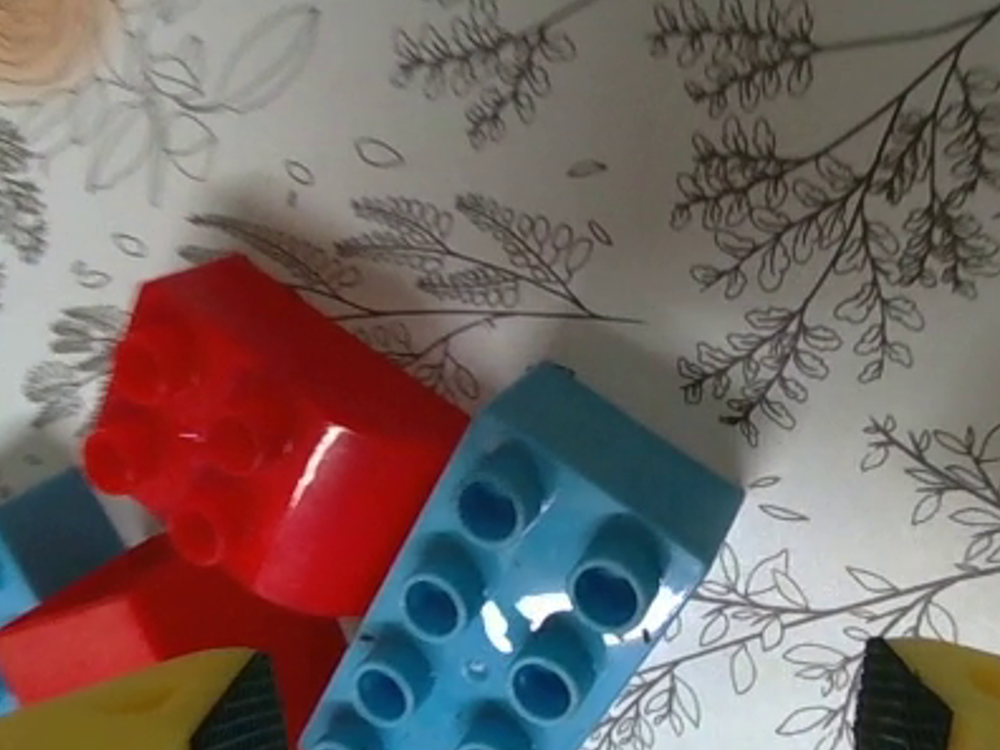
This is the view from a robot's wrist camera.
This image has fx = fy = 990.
Question: Which lateral direction in the image, right or left, should the red lego at (x=284, y=450) be shifted to align with the gripper?
Answer: right

Question: Given the red lego at (x=284, y=450), is the blue lego at (x=569, y=529) left or right of it in the image?
Answer: right

